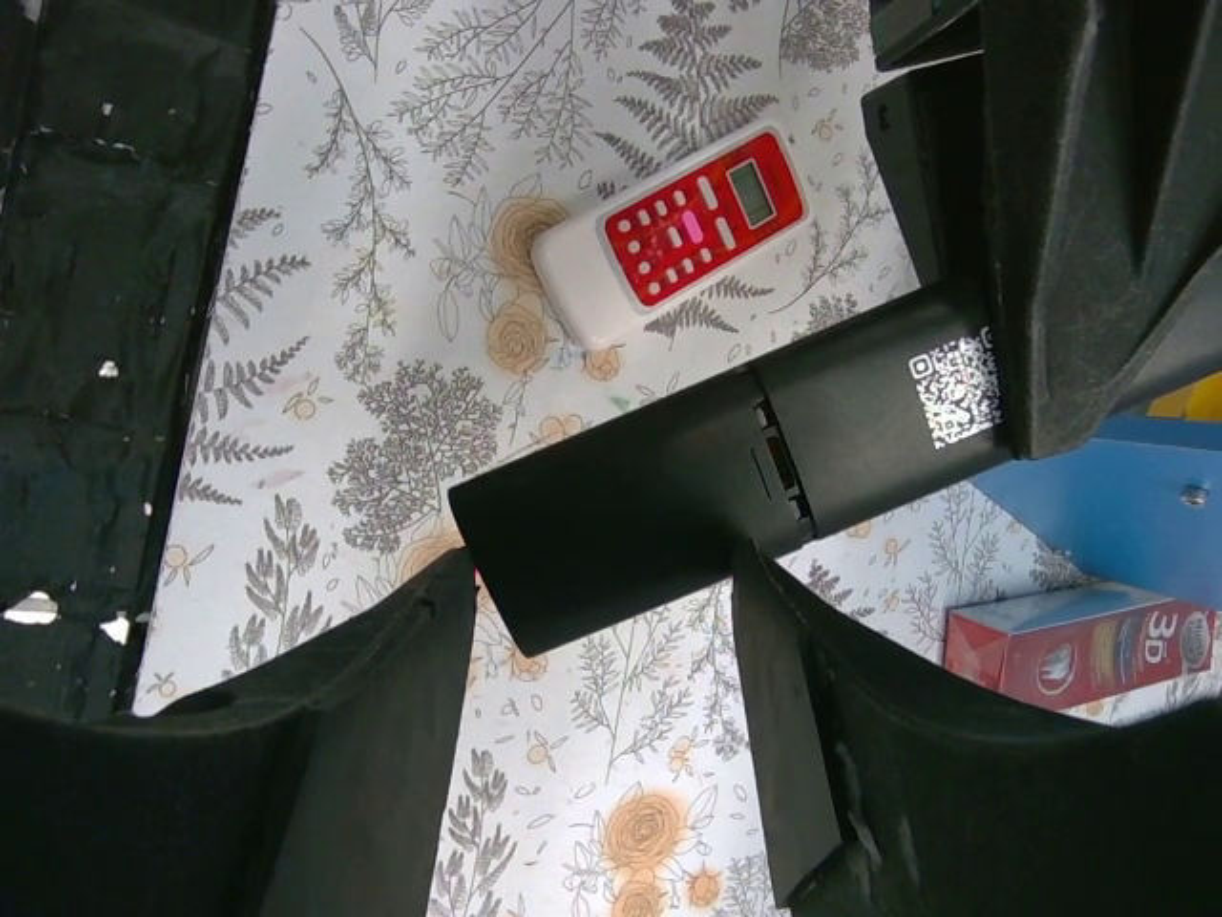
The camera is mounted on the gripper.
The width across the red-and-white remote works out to 50 millimetres.
